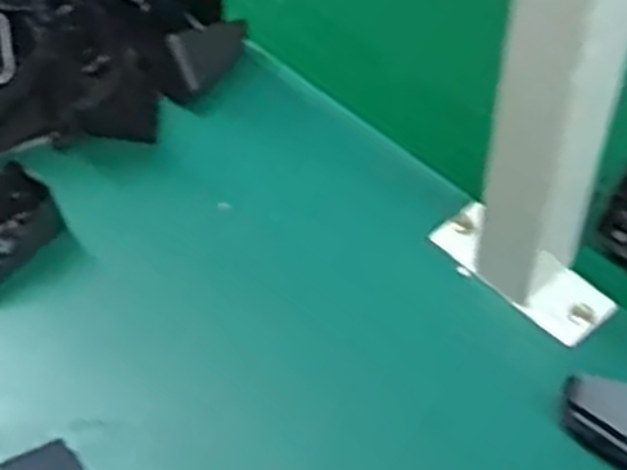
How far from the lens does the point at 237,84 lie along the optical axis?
67.8 centimetres

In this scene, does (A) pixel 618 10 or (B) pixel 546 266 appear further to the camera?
(B) pixel 546 266

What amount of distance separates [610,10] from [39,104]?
36.8cm

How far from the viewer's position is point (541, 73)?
434 mm

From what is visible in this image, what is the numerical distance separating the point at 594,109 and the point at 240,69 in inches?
11.18

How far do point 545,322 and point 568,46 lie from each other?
18.4cm

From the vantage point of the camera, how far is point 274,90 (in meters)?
0.68

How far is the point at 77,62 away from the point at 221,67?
0.10m

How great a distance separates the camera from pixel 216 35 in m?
0.68

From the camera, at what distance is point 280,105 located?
0.68 meters

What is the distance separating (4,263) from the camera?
57.9 cm

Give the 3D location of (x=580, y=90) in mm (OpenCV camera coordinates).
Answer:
(113, -61, 438)

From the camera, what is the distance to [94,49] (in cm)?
64.5

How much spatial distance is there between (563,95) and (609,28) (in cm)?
3.4

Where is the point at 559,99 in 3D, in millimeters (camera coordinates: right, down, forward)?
(104, -57, 437)

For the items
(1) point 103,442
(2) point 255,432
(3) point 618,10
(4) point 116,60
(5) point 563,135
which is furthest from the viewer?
(4) point 116,60

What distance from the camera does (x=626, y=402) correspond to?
1.561 feet

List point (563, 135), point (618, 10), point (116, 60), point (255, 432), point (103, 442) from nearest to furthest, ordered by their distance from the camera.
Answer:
point (618, 10), point (563, 135), point (103, 442), point (255, 432), point (116, 60)

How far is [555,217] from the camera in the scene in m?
0.51

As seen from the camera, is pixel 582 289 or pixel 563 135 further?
pixel 582 289

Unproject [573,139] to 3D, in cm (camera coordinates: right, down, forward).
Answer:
(11.7, -4.3, 46.7)

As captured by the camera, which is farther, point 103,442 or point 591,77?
point 103,442

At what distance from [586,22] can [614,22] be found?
1.6cm
